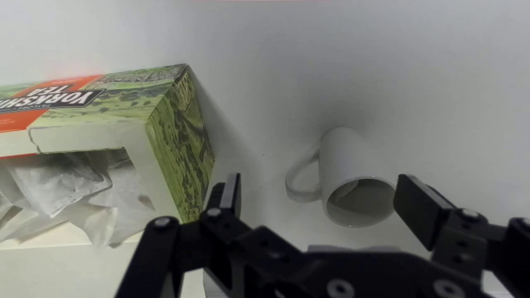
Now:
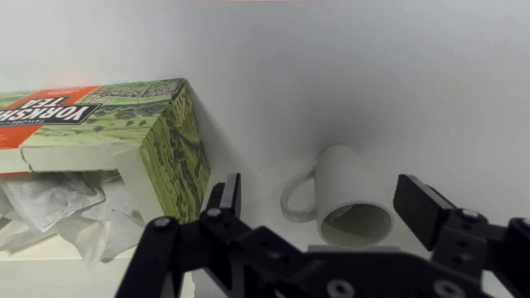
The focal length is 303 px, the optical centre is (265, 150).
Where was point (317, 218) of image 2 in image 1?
[322, 197]
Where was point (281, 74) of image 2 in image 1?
[282, 56]
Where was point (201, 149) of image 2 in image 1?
[205, 135]
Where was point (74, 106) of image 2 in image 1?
[79, 92]
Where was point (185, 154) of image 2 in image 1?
[190, 138]
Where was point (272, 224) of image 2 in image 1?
[277, 208]
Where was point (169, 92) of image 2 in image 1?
[171, 76]
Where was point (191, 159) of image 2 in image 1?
[196, 144]
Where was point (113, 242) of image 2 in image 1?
[121, 226]
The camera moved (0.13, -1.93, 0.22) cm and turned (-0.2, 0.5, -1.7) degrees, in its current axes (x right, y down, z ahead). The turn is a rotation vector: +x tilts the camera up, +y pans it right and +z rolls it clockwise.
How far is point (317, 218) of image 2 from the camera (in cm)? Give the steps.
Same point in image 1: (322, 197)
Lens distortion: small
Corrected for the turn = (322, 197) rotated by (0.2, -0.5, 1.7) degrees = (318, 197)
Shift in y = 197 - 218 = -21 px
Pixels from centre = 197 - 150 = 47 px
Depth = (focal length * move down - pixels from centre * move ahead) / shift = (303 * (-1.93) - 47 * 0.22) / (-21) = (-584.79 - 10.34) / (-21) = -595.13 / (-21) = 28.3 cm
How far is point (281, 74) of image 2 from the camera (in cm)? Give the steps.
Same point in image 1: (282, 56)
Lens distortion: small
Corrected for the turn = (282, 56) rotated by (0.2, -0.5, 1.7) degrees = (282, 55)
Shift in y = 55 - 74 = -19 px
Pixels from centre = 55 - 150 = -95 px
Depth = (focal length * move down - pixels from centre * move ahead) / shift = (303 * (-1.93) - (-95) * 0.22) / (-19) = (-584.79 - (-20.9)) / (-19) = -563.89 / (-19) = 29.7 cm
